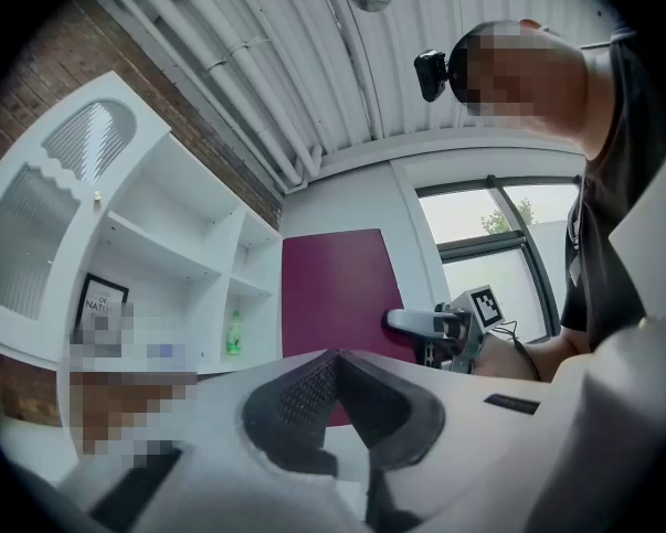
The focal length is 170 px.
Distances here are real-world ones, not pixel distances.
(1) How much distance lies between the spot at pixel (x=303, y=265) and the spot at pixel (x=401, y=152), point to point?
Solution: 1.49 metres
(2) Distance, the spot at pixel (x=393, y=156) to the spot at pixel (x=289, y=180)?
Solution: 0.90 metres
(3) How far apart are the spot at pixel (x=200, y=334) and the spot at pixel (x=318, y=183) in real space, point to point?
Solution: 1.50 metres
